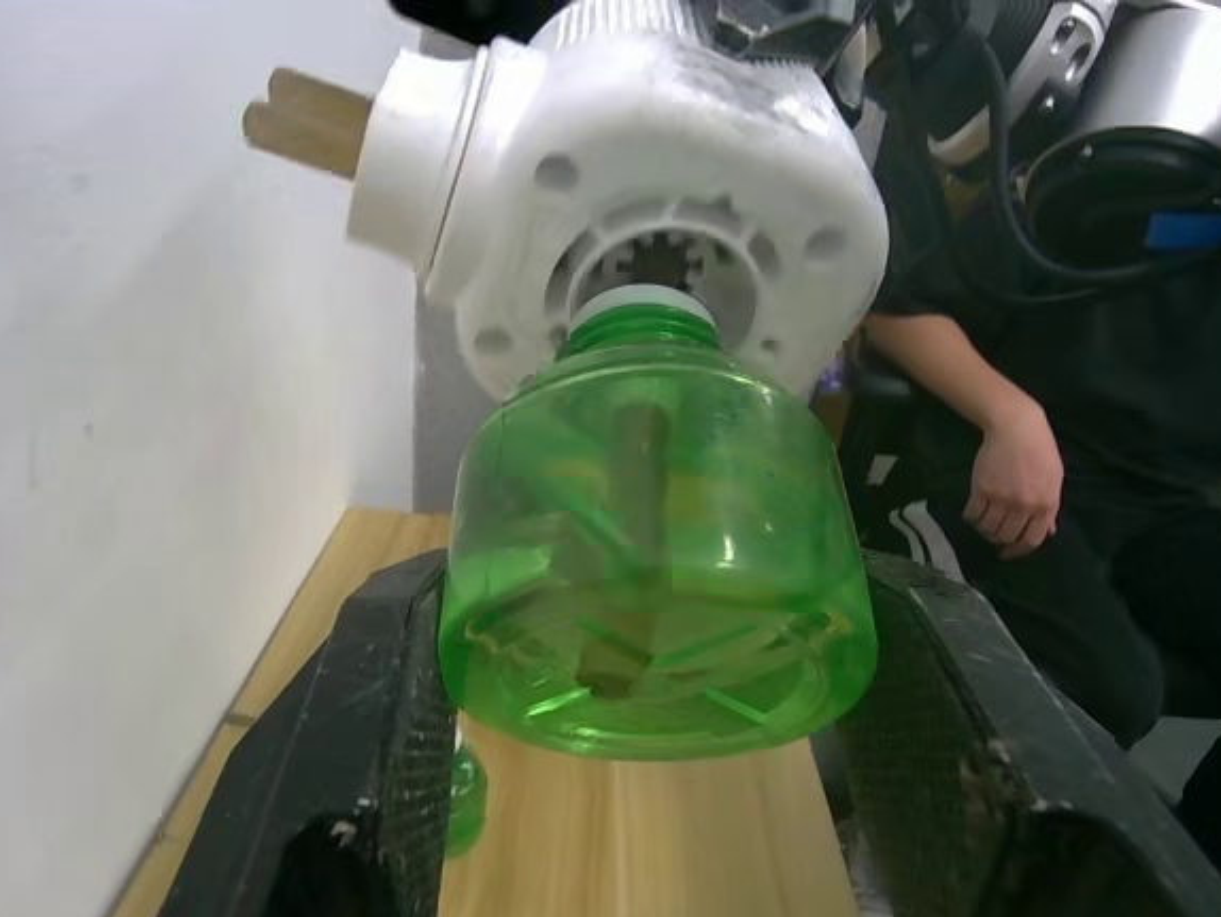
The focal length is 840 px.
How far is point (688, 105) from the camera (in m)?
0.102
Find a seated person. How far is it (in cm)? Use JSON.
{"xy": [1017, 428], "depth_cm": 87.6}
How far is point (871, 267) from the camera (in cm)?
11.5
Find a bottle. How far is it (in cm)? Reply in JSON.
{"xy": [656, 554], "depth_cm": 7.2}
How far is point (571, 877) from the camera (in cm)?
34.7
